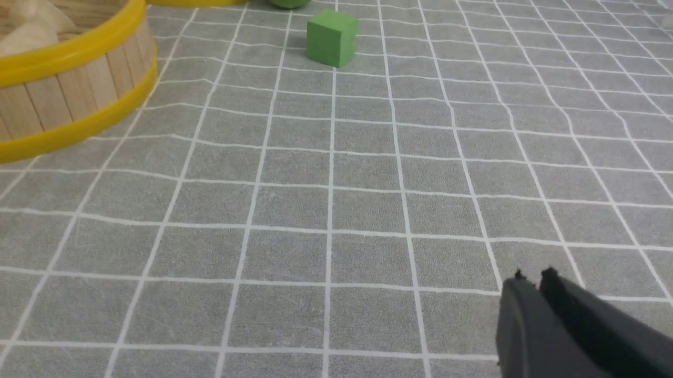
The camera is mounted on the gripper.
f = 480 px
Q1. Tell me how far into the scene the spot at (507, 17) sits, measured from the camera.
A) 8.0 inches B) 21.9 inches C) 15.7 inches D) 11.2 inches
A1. B

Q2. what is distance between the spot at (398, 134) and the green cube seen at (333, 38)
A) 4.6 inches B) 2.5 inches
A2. A

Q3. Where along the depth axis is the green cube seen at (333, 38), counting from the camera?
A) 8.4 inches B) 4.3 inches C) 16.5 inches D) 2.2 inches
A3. C

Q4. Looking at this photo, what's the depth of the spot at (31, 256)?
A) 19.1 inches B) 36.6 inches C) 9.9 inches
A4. C

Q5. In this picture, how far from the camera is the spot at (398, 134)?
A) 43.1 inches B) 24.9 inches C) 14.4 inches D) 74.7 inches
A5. C

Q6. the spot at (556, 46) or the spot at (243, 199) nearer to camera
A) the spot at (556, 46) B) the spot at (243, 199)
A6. B

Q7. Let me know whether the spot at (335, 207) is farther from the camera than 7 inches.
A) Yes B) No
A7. A

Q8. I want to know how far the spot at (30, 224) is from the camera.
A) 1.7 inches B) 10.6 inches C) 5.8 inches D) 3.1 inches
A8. B

